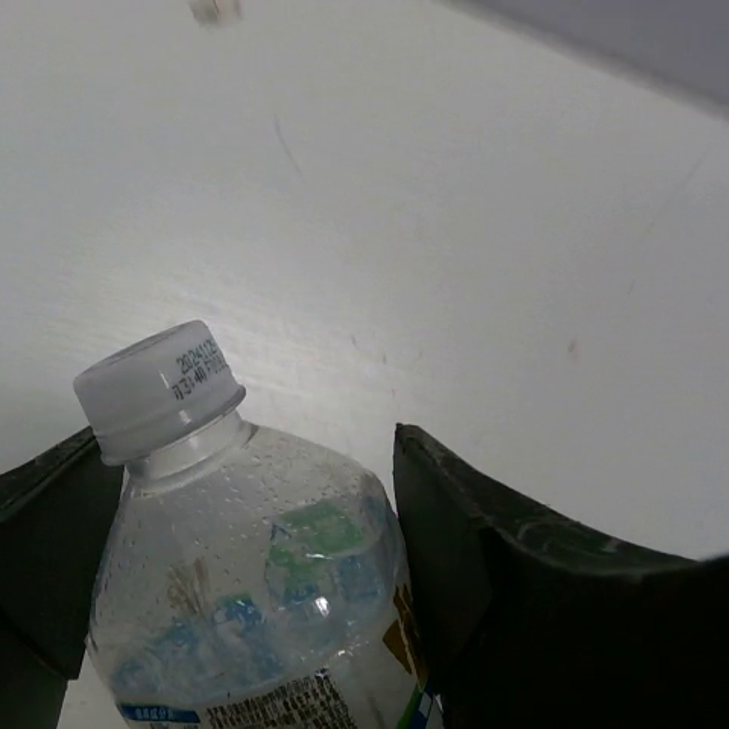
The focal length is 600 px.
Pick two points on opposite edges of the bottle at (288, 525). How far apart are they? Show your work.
True span ~ 5.4 cm
Edges: (110, 535), (395, 520)
Span in the image = sqrt((395 - 110)**2 + (535 - 520)**2) = 285 px
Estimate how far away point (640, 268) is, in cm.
31.9
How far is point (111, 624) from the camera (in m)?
0.104
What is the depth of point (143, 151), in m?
0.280
